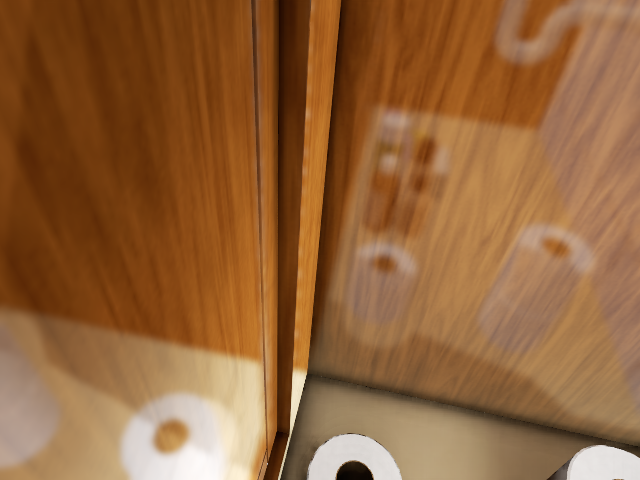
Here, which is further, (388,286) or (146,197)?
(388,286)

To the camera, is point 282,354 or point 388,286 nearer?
point 282,354

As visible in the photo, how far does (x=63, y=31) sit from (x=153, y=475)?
0.589ft

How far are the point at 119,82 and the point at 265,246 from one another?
0.694 ft

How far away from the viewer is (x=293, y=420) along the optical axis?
616 millimetres

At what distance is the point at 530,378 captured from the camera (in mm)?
592

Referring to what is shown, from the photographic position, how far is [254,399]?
401 millimetres

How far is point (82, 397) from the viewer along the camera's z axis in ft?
0.42

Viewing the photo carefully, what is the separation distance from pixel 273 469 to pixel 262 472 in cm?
2.4

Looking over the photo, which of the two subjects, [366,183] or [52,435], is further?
[366,183]

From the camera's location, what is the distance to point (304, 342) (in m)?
0.56

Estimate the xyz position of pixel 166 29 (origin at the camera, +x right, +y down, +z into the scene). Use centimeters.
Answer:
(-4.7, -6.5, 13.6)

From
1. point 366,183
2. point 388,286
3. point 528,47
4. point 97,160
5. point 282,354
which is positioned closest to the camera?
point 97,160

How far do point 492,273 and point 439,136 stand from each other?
0.18m

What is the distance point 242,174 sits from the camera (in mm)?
240

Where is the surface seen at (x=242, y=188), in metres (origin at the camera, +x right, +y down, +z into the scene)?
(-0.043, -0.029, 0.244)

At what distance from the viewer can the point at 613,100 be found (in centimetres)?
34.2

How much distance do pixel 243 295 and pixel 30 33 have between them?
0.22 meters

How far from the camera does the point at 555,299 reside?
49.0cm

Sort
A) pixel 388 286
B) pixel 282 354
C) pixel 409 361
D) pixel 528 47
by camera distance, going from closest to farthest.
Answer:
pixel 528 47 < pixel 282 354 < pixel 388 286 < pixel 409 361

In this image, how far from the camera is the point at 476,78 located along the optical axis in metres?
0.35

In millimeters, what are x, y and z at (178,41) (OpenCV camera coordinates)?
(-47, -65, 145)

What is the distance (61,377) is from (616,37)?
388 millimetres
